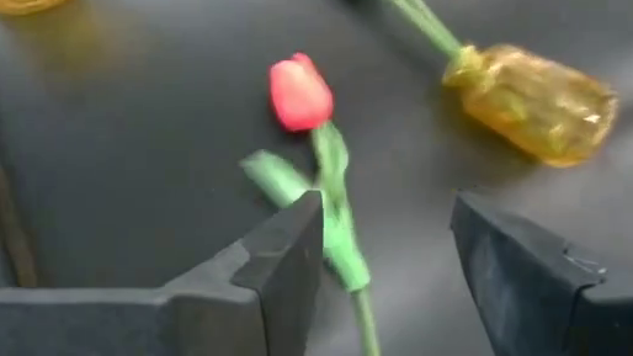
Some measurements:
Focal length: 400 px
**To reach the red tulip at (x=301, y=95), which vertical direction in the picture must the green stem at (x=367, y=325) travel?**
up

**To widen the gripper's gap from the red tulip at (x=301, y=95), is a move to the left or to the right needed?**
right

